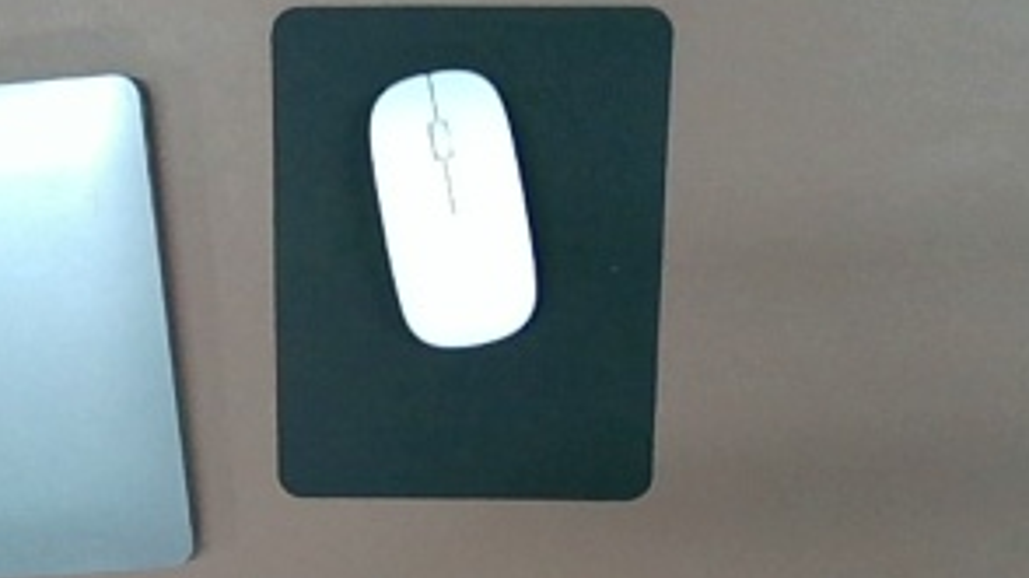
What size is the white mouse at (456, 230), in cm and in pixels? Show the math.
Actual span ≈ 10.9 cm
Edges: (429, 76), (477, 345)
Apparent span = √((477 − 429)² + (345 − 76)²) = 273 px
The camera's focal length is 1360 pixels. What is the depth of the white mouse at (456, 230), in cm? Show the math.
Depth = focal length × actual span / apparent span = 1360 × 10.9 / 273 = 54.3 cm
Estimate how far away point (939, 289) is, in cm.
57.6
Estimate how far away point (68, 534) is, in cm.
60.2
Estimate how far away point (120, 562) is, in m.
0.60
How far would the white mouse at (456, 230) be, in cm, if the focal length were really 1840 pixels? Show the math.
Depth = focal length × actual span / apparent span = 1840 × 10.9 / 273 = 73.5 cm
